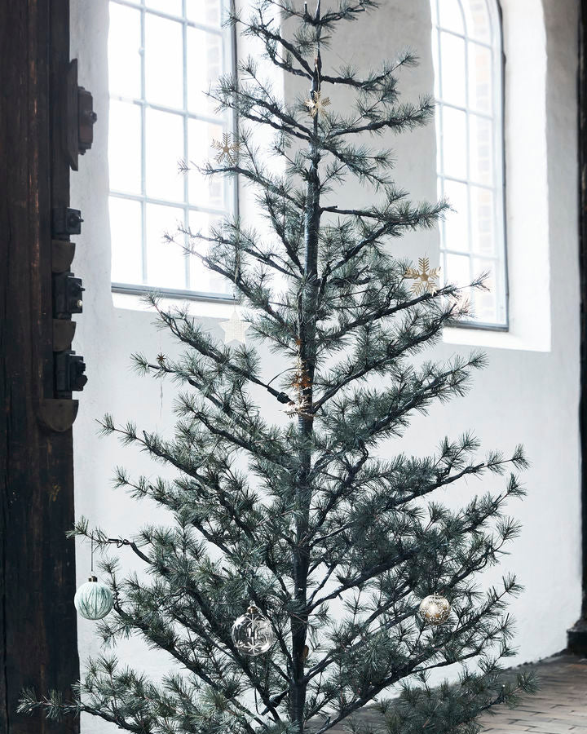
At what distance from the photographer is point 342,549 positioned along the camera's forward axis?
325 centimetres

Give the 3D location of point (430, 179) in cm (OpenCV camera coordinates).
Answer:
(62, -85, 700)

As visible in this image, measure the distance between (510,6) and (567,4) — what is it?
1.04 ft

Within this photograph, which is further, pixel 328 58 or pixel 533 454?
pixel 533 454

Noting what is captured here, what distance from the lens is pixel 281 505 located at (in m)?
3.24

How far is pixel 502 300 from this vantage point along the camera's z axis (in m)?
7.90

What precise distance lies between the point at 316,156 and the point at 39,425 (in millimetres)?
1718

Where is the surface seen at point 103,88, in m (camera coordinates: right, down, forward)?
(-0.65, -0.96, 5.25)

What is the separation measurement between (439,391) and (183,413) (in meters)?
0.56

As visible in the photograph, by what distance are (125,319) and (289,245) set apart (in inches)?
81.2

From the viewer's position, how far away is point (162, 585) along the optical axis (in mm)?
3326

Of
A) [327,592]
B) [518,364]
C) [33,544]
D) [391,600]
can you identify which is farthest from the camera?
[518,364]

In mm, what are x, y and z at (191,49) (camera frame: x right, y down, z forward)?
(-404, -1250, 6041)

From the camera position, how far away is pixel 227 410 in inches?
130

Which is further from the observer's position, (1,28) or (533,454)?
(533,454)

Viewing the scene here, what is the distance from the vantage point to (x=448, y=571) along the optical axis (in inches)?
129

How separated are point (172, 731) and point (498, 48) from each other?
552 centimetres

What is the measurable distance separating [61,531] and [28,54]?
147cm

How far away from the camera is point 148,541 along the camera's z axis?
10.6 feet

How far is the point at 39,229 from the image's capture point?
15.3 ft

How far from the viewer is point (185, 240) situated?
19.7ft

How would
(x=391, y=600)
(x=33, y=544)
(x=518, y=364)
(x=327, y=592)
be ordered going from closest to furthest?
(x=391, y=600)
(x=33, y=544)
(x=327, y=592)
(x=518, y=364)

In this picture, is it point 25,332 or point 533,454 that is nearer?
point 25,332
